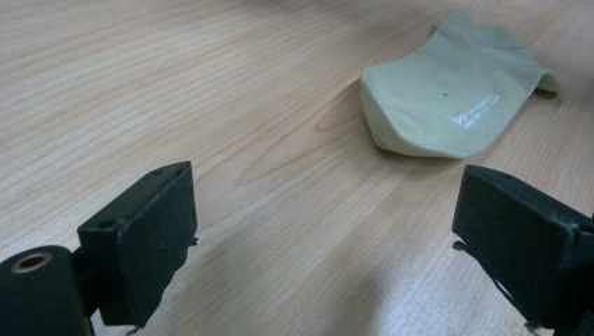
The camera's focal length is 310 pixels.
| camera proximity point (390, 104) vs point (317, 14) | point (390, 104) |
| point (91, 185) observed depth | 4.6 in |
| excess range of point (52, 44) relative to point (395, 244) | 1.3 in |
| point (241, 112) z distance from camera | 6.0 in |
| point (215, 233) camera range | 4.5 in |
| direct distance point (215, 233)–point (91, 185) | 2.0 in |
